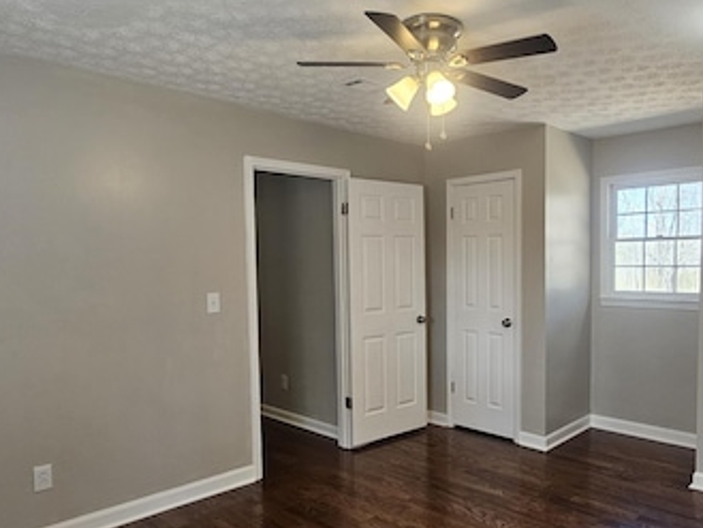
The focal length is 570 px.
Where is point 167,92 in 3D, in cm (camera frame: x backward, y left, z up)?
(-343, 102, 97)

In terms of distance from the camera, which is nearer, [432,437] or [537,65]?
[537,65]

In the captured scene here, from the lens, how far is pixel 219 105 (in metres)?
3.62

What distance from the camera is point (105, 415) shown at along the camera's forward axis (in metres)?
3.20

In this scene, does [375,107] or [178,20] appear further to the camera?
[375,107]

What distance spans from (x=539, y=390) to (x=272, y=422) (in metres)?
2.42

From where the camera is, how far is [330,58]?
2.82 m

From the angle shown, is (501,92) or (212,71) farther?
(212,71)

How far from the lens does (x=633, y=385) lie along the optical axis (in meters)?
4.27

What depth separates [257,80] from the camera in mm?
3182

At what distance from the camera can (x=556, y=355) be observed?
4138 mm

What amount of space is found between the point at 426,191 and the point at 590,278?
5.16 ft

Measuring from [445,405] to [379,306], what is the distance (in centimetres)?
111

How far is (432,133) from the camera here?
4.35 m

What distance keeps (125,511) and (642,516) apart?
2.86m

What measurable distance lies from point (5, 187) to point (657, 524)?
3.71 m

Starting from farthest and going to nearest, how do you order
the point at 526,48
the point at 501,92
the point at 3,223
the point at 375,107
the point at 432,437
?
1. the point at 432,437
2. the point at 375,107
3. the point at 3,223
4. the point at 501,92
5. the point at 526,48

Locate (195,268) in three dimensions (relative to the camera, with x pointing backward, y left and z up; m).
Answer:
(-3.53, 0.91, -0.03)

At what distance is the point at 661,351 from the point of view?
4.12 meters

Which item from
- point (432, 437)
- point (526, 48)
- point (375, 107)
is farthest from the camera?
point (432, 437)

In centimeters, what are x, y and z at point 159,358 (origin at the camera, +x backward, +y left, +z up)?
(-339, 108, -55)

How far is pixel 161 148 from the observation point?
3.40m

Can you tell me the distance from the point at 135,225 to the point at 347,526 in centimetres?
202
